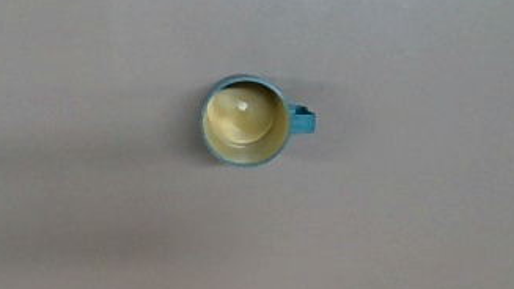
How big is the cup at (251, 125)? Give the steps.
Physical size ≈ 9.0 cm
Endpoints: (225, 162), (277, 89)
Apparent size = √((277 − 225)² + (162 − 89)²) = 90 px
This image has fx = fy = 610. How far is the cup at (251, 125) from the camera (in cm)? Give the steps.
Distance = focal length × physical size / apparent size = 610 × 9.0 / 90 = 61.0 cm
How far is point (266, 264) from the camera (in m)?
0.681
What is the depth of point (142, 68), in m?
0.629
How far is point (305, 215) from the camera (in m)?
0.666
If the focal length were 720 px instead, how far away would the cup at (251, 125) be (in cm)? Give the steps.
Distance = focal length × physical size / apparent size = 720 × 9.0 / 90 = 72.0 cm
